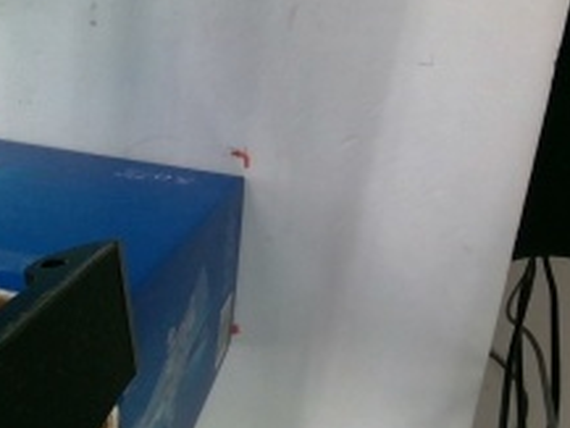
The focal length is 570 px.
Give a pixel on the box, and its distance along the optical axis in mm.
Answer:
(35, 211), 203 mm

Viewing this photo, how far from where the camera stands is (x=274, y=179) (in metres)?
0.294

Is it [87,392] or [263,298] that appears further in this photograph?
[263,298]

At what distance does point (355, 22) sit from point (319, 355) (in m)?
0.175

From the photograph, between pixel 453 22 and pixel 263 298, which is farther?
pixel 263 298

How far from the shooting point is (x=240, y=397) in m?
0.327

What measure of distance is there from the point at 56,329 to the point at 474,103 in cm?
23.9

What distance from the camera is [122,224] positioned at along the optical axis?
0.202 meters

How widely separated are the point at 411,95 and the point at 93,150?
162mm

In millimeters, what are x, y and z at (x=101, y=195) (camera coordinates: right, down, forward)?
(-70, -7, 230)

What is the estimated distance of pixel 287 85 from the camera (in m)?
0.281

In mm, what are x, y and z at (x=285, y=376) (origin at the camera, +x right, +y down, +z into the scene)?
(0, 92, 320)

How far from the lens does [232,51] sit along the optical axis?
281mm

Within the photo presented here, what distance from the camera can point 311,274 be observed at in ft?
0.995

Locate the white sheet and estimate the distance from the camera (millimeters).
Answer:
(387, 258), 295 millimeters

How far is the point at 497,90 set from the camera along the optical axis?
0.268 m

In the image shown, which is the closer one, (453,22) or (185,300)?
(185,300)

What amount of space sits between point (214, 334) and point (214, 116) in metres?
0.106

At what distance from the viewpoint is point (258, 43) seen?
279 millimetres
